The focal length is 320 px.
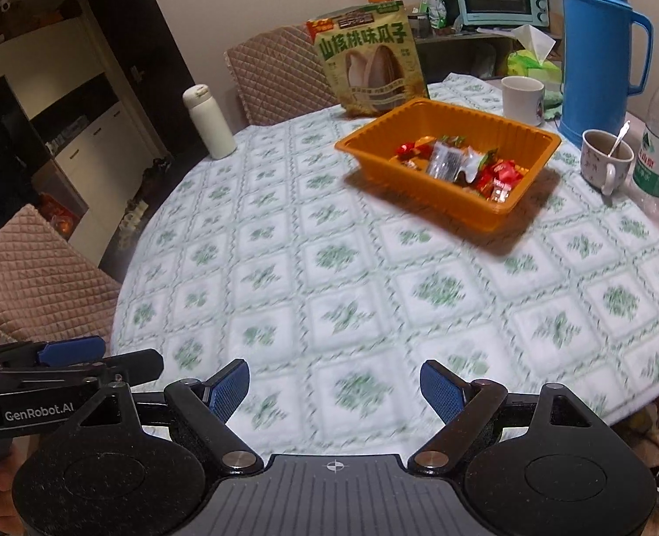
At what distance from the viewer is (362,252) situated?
0.398 m

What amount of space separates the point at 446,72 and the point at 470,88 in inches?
34.41

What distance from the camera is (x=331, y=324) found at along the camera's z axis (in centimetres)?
34.4

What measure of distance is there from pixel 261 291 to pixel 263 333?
0.064 meters

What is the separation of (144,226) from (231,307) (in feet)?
7.555

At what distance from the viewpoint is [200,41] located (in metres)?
1.153

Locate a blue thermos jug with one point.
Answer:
(599, 57)

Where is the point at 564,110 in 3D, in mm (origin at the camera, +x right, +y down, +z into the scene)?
(422, -294, 430)

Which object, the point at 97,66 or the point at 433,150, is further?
the point at 97,66

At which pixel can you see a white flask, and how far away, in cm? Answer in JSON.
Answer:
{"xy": [209, 121], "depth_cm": 65.8}

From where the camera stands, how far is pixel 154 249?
0.553 m

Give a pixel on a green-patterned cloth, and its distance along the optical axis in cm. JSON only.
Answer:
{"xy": [336, 268], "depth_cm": 39.5}

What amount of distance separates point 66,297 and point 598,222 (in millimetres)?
1299

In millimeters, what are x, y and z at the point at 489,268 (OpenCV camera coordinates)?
(176, -1, 333)

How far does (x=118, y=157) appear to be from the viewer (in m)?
2.316

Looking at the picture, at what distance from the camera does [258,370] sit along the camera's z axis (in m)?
0.329

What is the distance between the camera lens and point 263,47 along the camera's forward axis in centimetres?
107.9

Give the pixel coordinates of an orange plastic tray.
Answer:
[482, 211]

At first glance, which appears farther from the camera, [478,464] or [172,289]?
[172,289]

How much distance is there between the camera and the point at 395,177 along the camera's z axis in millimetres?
426

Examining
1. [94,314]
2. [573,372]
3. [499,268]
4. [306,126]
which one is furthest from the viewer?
[94,314]
